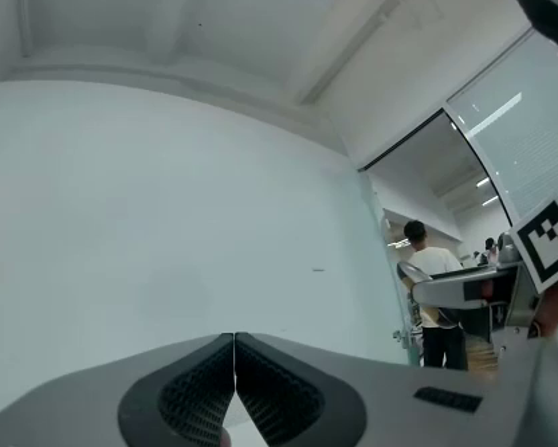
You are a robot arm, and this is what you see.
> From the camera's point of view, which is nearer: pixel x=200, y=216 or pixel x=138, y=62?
pixel x=200, y=216
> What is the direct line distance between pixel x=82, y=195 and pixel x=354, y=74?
roughly 298.1 centimetres
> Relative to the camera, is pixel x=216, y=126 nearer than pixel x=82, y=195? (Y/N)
N
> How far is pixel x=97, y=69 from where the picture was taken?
roughly 97.5 centimetres
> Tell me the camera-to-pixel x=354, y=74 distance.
roughly 224.9 centimetres
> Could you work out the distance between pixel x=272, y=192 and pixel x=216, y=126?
roughly 53.1 centimetres
